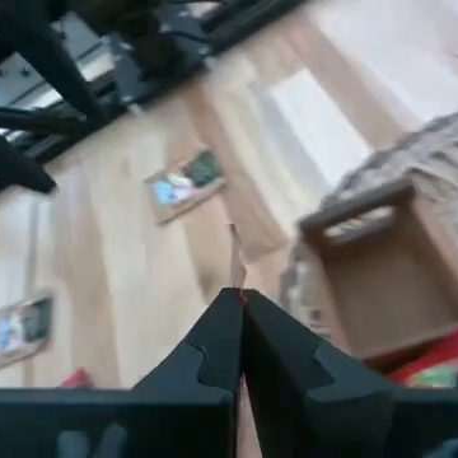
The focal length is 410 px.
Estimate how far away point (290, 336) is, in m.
0.077
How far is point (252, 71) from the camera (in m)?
0.455
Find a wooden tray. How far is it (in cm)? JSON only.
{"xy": [397, 299], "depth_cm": 25.8}
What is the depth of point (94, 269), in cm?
41.1
